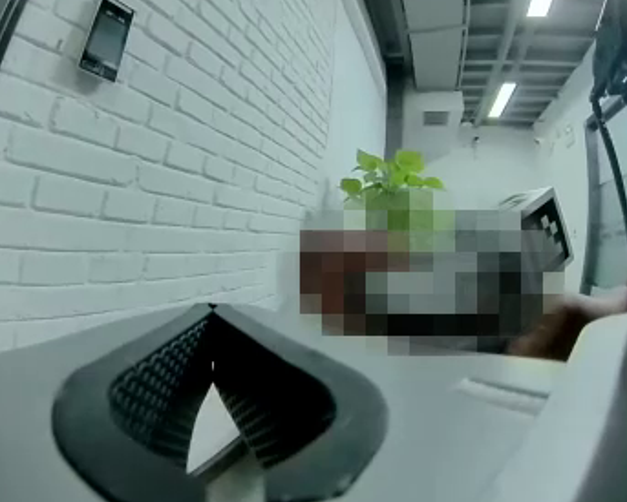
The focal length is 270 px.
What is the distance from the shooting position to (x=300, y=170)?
1.18 meters

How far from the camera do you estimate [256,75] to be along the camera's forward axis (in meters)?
0.74

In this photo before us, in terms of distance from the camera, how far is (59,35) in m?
0.21

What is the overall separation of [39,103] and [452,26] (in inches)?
137.00

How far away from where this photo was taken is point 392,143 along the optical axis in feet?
12.83

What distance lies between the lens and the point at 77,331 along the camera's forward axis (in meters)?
0.40

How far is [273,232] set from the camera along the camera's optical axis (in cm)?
104.5

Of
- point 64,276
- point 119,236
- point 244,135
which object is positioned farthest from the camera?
point 244,135

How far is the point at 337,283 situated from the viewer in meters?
0.20

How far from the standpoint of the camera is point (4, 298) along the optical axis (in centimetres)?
25.8

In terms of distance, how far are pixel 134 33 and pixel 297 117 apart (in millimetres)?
792

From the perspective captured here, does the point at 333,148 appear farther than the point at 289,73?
Yes

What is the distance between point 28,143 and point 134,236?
10.73 inches

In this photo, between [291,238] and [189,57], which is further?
[291,238]

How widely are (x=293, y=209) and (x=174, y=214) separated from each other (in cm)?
66.7

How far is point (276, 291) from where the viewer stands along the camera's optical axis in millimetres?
1197

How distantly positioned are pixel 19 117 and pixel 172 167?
33.0 centimetres

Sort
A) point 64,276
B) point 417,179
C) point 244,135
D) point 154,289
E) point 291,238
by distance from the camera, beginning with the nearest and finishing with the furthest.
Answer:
point 64,276 < point 154,289 < point 244,135 < point 291,238 < point 417,179

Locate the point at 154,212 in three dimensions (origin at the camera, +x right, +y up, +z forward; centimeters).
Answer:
(-32.5, 6.9, 50.5)

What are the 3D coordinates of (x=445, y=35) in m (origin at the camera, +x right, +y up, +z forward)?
(1.623, 2.152, 2.490)

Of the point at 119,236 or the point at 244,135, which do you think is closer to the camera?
the point at 119,236

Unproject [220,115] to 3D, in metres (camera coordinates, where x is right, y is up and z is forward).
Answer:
(-0.227, 0.347, 0.624)

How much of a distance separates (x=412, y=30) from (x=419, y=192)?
2.25 meters
